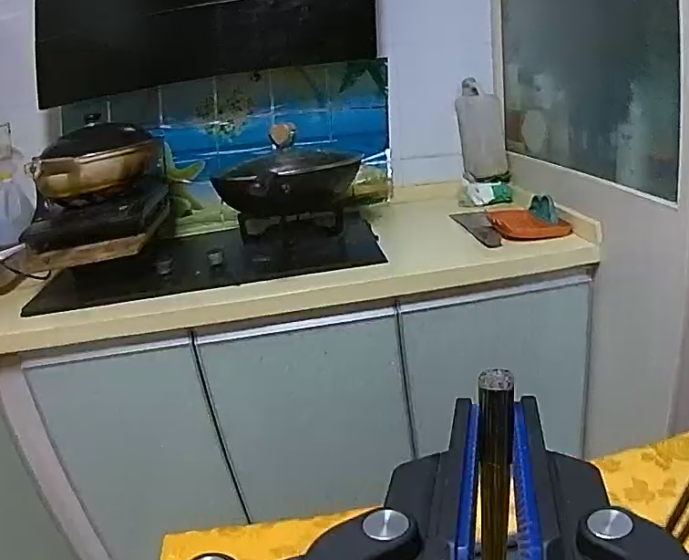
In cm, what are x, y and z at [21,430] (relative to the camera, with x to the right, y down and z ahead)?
(-67.2, 28.9, 97.4)

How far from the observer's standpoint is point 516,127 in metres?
1.34

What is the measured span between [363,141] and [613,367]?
2.748 ft

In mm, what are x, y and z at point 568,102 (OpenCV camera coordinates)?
(443, -367, 1041)

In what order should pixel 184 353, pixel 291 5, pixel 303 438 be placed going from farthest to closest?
pixel 291 5 > pixel 303 438 > pixel 184 353

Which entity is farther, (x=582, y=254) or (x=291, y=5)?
(x=291, y=5)

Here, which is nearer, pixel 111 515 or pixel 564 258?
pixel 564 258

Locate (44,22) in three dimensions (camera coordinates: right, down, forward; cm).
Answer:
(-76.5, -59.3, 111.6)

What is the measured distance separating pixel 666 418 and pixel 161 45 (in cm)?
129.5

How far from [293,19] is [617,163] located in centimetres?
78.5

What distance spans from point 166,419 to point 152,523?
0.903 feet

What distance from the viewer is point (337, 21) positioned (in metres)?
1.21

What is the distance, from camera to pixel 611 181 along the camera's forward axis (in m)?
0.92

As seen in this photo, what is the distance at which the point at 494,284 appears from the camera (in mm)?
980

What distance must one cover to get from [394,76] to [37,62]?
0.92 m

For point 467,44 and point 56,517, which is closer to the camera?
point 56,517

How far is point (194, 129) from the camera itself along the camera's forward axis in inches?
54.10

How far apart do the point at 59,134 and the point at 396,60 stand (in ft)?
3.01

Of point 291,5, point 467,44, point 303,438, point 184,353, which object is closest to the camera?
point 184,353

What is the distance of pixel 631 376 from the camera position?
0.91 m

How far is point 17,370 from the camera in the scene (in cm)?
93.4

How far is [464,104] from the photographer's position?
1340mm

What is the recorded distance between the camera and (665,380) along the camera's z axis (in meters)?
0.80
